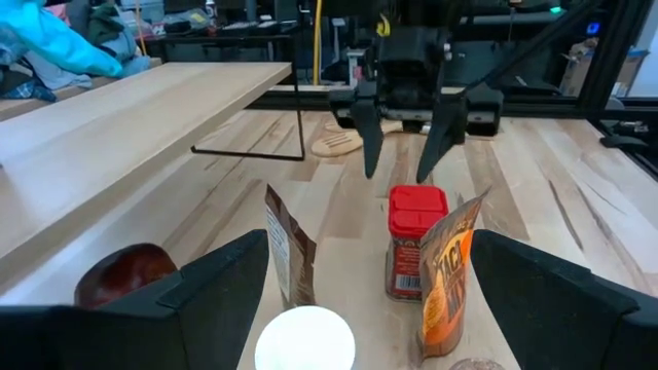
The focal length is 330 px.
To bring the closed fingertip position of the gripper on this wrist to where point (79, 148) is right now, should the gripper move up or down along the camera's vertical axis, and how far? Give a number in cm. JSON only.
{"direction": "up", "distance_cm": 4.9}

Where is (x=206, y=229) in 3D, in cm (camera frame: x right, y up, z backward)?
(-14.7, -4.8, -38.9)

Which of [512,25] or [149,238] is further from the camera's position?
[512,25]

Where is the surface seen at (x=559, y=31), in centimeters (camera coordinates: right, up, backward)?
(38.6, 26.7, -55.7)

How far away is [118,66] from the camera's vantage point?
1.169m

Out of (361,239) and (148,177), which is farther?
(361,239)

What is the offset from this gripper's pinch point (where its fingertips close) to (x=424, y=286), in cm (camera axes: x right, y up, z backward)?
(4.5, -3.9, -9.0)

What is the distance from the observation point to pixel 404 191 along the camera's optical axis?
0.291 meters

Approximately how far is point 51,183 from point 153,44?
2.116 meters

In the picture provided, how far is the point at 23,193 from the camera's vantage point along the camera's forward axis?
190 mm

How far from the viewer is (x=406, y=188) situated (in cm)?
29.6

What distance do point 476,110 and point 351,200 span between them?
7.06 inches

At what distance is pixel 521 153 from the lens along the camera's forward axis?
0.512 meters

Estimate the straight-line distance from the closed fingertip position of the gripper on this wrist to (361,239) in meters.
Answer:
0.256

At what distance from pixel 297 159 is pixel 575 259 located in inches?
14.71

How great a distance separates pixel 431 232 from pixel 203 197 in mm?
349

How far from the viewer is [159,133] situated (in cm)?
25.9

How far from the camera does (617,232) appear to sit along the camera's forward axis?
35.2 cm

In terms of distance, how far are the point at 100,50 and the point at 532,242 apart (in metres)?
1.342

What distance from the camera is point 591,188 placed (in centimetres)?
42.5

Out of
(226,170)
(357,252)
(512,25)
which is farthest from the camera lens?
(512,25)

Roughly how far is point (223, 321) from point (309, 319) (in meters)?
0.089

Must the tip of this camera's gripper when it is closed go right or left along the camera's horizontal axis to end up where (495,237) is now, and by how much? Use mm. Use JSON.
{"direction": "right", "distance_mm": 36}

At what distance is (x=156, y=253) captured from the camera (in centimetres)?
27.7

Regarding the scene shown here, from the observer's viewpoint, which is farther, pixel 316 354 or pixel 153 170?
pixel 153 170

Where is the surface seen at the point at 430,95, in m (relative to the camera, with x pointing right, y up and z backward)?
(0.102, 0.097, -0.343)

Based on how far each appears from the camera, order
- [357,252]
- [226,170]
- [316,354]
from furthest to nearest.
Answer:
[226,170] > [357,252] > [316,354]
